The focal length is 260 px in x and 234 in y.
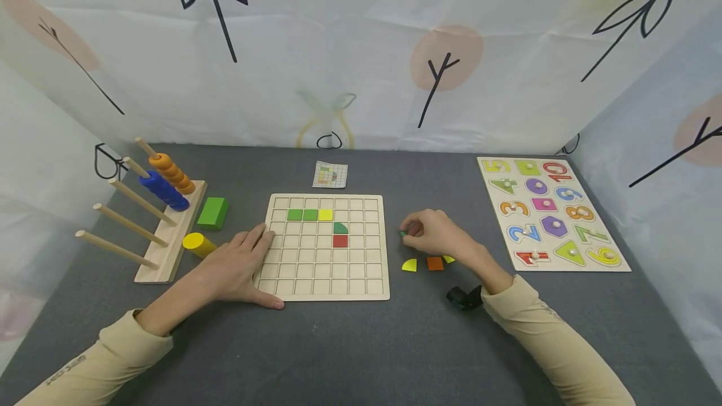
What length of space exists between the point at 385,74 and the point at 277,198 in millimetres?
323

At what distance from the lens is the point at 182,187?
1.590 feet

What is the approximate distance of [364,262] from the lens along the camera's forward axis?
461 mm

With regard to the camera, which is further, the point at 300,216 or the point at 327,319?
the point at 300,216

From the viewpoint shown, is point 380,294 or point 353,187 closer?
point 380,294

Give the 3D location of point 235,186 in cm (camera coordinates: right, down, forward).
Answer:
(-26.1, -3.7, 53.9)

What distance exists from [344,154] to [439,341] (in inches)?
17.43

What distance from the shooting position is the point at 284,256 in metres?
0.46

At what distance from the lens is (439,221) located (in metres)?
0.40

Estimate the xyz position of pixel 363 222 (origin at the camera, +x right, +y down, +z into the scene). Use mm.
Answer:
(2, 42, 504)

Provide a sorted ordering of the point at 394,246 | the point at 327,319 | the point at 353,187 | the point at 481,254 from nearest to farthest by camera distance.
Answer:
the point at 481,254 < the point at 327,319 < the point at 394,246 < the point at 353,187

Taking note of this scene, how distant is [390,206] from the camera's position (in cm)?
52.7

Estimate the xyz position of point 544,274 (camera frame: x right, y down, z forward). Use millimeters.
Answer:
(325, 144, 472)

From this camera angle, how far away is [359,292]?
1.418 feet

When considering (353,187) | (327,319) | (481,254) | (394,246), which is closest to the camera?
(481,254)

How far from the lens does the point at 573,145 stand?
0.65 meters

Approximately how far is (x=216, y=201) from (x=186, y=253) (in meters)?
0.11

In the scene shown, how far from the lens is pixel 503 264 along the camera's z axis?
48.0 cm

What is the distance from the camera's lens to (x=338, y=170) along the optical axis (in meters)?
0.58

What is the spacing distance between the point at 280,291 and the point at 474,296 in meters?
0.30

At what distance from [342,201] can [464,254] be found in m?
0.26

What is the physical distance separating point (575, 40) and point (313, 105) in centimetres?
44.7

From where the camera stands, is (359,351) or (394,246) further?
(394,246)
